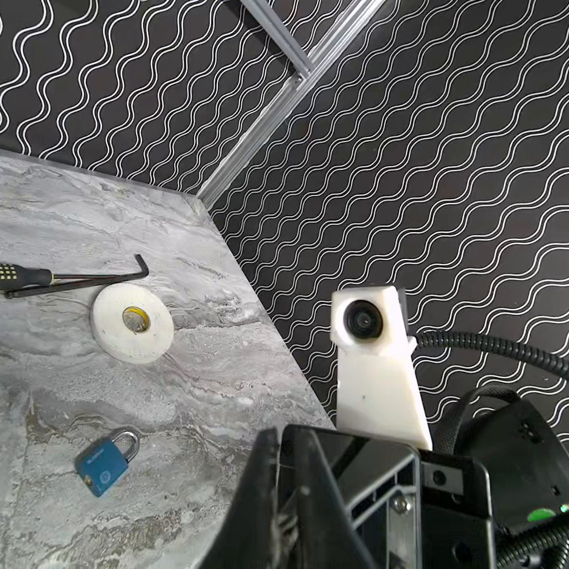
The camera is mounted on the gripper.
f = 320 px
### If a waterline drawn on the image rose steadily from its bottom edge, which of the blue padlock or the white tape roll would it reach last?
the white tape roll

### Is the white tape roll more or less of a hazard to an arm working on the left side of the view than to one on the right?
more

### If the white tape roll were tagged 'small' and the blue padlock tagged 'large', would the tags be wrong?
yes

